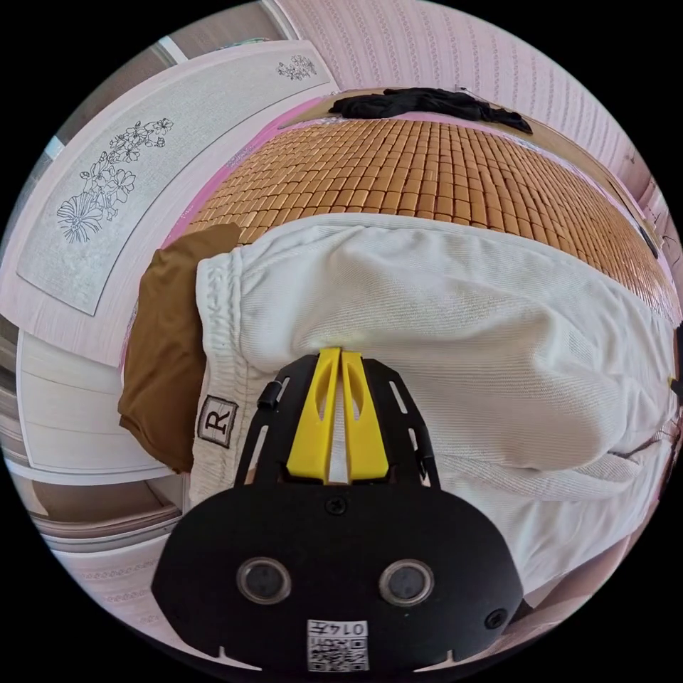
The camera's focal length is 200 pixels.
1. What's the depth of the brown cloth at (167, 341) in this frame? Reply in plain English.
Seen from the camera, the brown cloth at (167, 341) lies at a depth of 20.8 cm.
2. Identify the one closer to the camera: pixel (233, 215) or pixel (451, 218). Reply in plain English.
Of pixel (451, 218) and pixel (233, 215), the one nearer the lens is pixel (451, 218).
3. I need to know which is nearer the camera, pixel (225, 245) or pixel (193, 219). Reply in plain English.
When pixel (225, 245) and pixel (193, 219) are compared by distance to the camera, the closer is pixel (225, 245).
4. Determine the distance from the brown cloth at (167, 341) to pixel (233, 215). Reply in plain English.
The distance from the brown cloth at (167, 341) to pixel (233, 215) is 30.2 cm.
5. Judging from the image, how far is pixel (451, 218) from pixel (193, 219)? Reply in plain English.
Straight-line distance, pixel (451, 218) to pixel (193, 219): 62.5 cm.
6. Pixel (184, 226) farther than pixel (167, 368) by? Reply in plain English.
With pixel (167, 368) set to zero depth, pixel (184, 226) sits at 19.7 cm.
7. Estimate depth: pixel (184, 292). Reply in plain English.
The depth at pixel (184, 292) is 20.8 cm.
